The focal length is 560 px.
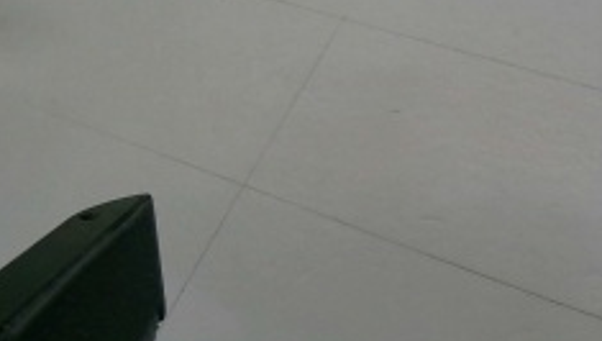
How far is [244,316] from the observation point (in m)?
0.194

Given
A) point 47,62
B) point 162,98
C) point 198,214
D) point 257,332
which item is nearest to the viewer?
point 257,332

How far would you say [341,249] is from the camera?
0.201 meters

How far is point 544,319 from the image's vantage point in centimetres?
17.7

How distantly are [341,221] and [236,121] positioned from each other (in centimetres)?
6.4

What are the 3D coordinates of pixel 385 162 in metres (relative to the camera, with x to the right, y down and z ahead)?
(0.033, -0.003, 0.216)

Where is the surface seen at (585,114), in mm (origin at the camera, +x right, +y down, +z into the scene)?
(114, -23, 213)

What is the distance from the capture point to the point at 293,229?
0.208 meters

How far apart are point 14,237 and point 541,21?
9.23 inches

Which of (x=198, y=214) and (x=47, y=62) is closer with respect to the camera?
(x=198, y=214)

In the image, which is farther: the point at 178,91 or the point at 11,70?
the point at 11,70

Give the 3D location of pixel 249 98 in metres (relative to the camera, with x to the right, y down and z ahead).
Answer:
(-0.021, -0.030, 0.241)

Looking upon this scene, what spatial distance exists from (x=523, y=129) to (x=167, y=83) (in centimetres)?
15.2

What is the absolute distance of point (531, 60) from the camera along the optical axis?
0.753 feet

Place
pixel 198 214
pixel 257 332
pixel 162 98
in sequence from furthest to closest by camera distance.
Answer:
pixel 162 98 → pixel 198 214 → pixel 257 332

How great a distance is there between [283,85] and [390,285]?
0.326 feet

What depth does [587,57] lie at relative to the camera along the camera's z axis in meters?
0.226

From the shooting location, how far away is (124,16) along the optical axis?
277mm

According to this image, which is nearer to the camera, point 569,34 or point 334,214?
point 334,214

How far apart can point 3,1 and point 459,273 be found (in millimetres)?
255

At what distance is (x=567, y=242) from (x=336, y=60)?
0.122m

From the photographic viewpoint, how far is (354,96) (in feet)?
0.767

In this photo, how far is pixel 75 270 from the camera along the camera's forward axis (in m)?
0.073
